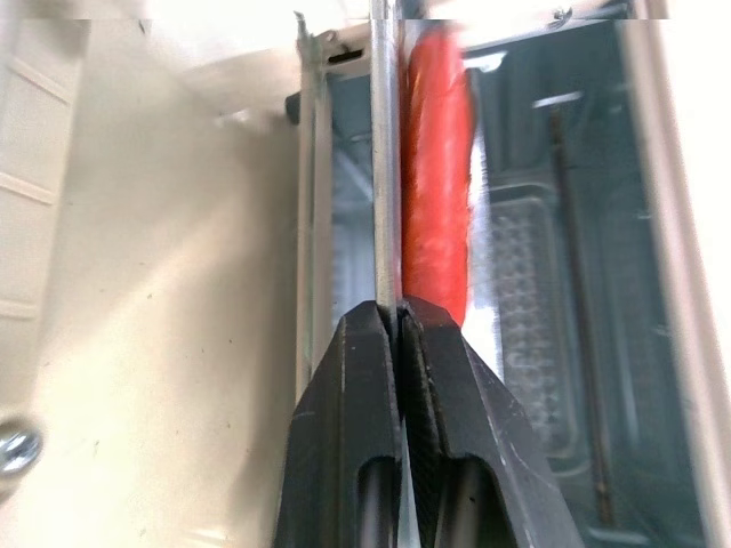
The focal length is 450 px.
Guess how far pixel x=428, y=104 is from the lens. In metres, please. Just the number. 0.108
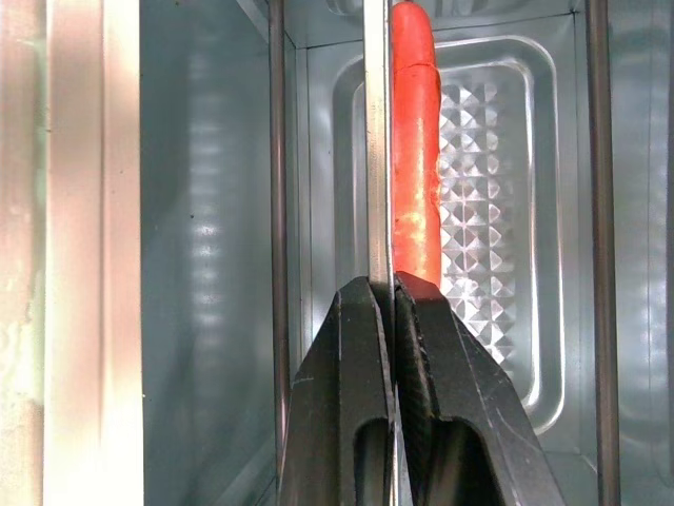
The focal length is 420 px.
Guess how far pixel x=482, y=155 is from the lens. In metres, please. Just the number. 0.303
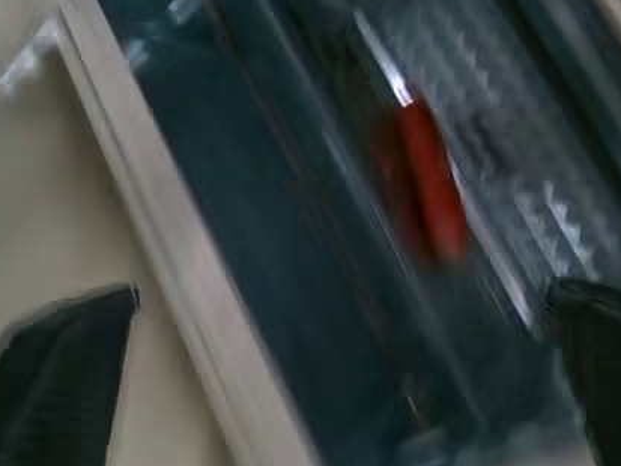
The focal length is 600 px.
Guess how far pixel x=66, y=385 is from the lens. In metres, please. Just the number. 0.072
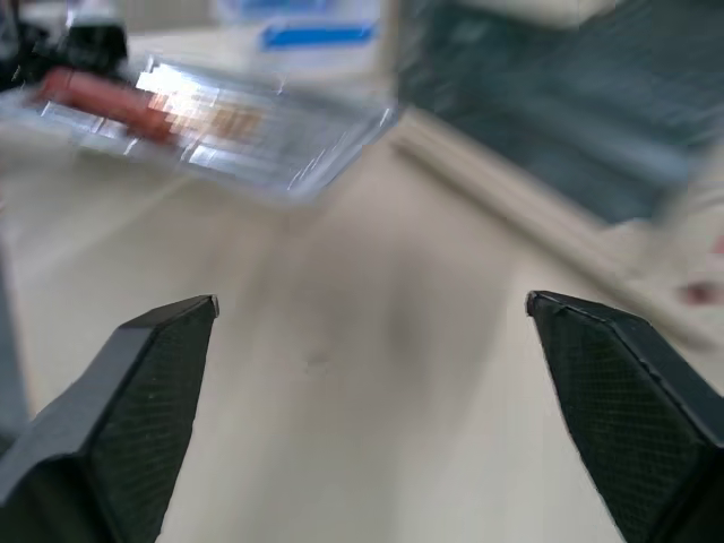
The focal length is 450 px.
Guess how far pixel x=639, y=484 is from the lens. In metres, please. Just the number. 0.065
